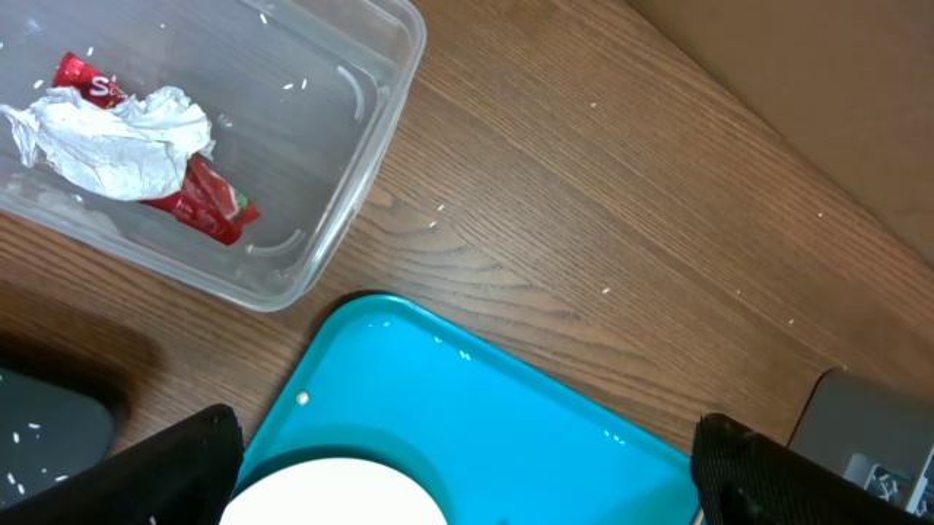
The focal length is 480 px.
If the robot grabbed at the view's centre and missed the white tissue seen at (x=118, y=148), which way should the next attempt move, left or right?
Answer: left
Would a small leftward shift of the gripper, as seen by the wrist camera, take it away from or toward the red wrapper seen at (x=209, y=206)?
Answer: toward
